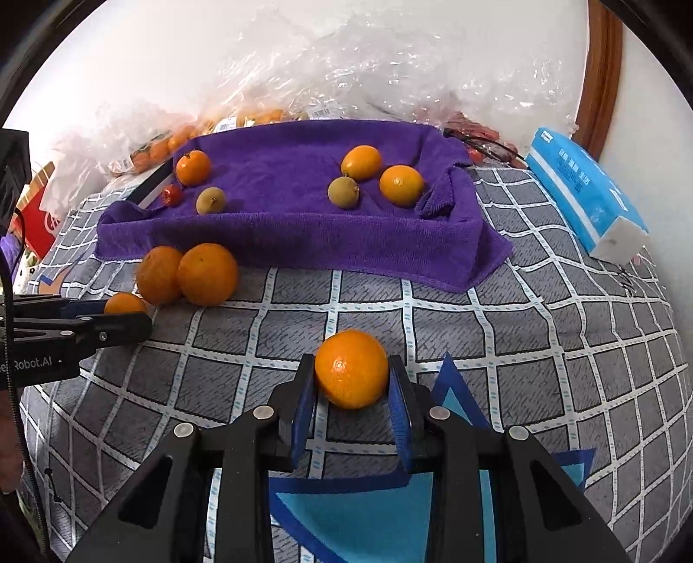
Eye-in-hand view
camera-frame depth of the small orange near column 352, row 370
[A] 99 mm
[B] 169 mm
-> [A] 99 mm
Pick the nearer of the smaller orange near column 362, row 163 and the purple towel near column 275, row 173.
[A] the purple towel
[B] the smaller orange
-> [B] the smaller orange
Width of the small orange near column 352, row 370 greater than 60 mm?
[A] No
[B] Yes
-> [A] No
